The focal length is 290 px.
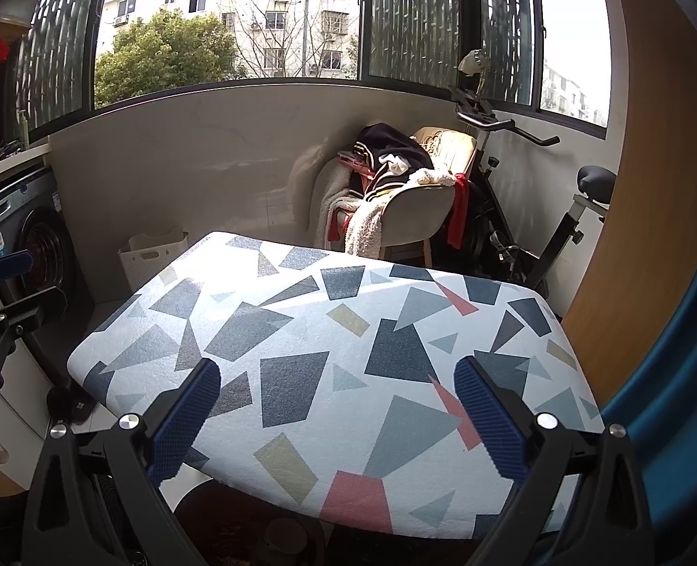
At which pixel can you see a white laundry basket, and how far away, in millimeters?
(148,255), 1032 millimeters

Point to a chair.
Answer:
(414, 208)

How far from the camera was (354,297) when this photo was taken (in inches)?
23.64

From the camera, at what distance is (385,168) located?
108.1 centimetres

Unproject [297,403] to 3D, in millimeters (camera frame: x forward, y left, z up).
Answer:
(381, 70, -170)

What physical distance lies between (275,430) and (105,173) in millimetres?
1362

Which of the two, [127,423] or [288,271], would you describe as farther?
[288,271]

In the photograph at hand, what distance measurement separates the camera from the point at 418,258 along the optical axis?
138.1cm

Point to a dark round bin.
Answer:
(252, 540)

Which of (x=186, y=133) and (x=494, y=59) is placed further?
(x=494, y=59)

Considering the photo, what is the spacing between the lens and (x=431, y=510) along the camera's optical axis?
253mm

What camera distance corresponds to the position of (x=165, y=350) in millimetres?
429

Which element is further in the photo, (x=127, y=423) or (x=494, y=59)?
(x=494, y=59)

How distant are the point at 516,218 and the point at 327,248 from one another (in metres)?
1.017

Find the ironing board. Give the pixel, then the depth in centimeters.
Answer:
(319, 355), 46.1 centimeters

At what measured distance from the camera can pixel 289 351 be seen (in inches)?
18.35

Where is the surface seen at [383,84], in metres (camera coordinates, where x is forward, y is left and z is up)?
(1.294, -0.196, 1.062)

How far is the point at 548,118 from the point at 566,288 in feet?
2.810

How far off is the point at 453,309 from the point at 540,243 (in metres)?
1.004

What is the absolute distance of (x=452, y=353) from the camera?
0.476m

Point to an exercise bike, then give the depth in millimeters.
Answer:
(555, 242), 902 millimeters

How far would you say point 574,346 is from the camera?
23.74 inches

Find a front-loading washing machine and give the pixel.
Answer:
[30, 241]
